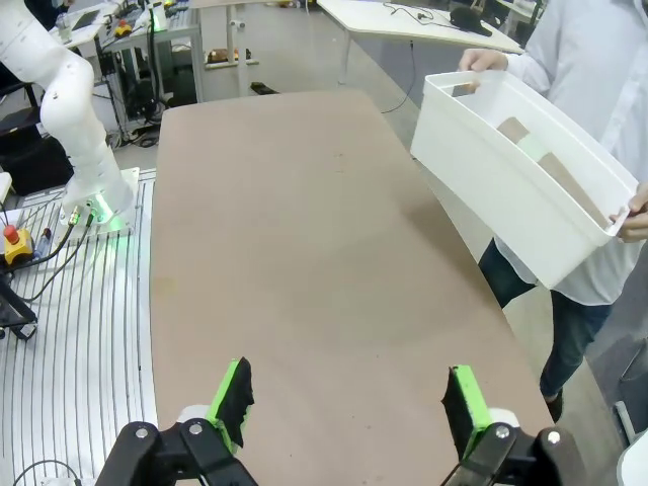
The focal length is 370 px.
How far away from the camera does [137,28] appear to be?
1.717m

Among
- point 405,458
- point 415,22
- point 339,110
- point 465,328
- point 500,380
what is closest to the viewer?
point 405,458

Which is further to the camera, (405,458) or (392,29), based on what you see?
(392,29)

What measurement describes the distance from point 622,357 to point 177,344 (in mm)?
2200

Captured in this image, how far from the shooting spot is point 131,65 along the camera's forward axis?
218.9 centimetres

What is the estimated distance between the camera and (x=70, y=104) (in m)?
0.571

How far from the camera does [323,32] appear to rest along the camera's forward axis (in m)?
3.830

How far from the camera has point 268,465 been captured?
433mm

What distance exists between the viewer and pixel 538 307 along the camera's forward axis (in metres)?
1.677

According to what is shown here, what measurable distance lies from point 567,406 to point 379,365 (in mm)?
1448

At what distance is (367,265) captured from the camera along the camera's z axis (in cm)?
64.9

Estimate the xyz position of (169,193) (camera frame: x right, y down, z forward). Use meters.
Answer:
(-0.329, -0.129, 0.722)

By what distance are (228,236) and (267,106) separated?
0.474m

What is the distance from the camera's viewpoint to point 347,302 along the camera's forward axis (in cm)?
60.0

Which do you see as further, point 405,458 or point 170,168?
point 170,168

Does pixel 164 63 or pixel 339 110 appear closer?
pixel 339 110

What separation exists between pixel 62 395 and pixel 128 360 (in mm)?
175

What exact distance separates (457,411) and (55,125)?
0.830 metres

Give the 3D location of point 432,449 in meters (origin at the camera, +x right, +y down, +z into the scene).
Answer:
(0.158, 0.282, 0.458)

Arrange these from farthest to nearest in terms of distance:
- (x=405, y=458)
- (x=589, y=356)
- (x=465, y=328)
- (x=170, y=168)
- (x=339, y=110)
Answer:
(x=589, y=356)
(x=339, y=110)
(x=170, y=168)
(x=465, y=328)
(x=405, y=458)

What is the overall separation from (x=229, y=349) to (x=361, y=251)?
29.6cm

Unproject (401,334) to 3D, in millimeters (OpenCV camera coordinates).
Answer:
(126, 130, 571)

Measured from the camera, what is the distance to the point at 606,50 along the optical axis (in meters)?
0.403
